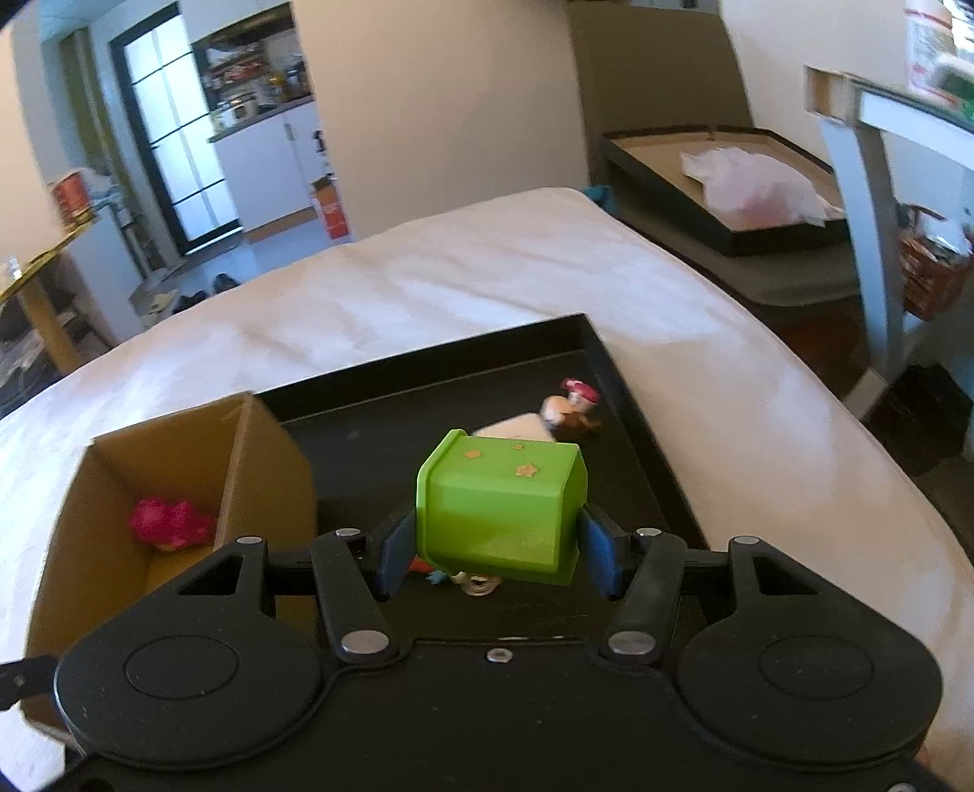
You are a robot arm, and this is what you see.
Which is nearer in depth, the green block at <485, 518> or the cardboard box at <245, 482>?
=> The green block.
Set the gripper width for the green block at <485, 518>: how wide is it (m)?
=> Roughly 0.044 m.
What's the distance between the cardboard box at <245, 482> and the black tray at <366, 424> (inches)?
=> Roughly 5.4 in.
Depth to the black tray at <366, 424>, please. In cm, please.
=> Roughly 31.1 cm.
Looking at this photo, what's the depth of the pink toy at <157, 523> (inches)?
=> Roughly 8.6 in.
